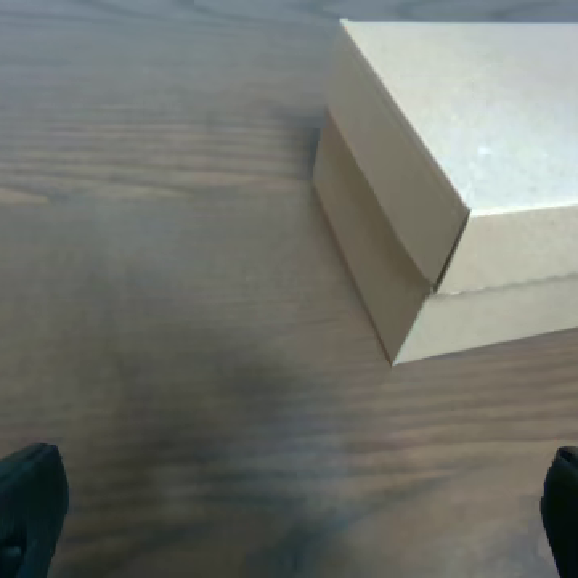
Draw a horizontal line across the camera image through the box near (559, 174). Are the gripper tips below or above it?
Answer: The gripper tips appear below the box near (559, 174) in the camera image.
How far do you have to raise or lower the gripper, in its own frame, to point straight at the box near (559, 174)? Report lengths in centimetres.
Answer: It's 2.8 centimeters up in the gripper's frame.
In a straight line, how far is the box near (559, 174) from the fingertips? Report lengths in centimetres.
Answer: Close to 15.0 centimeters.
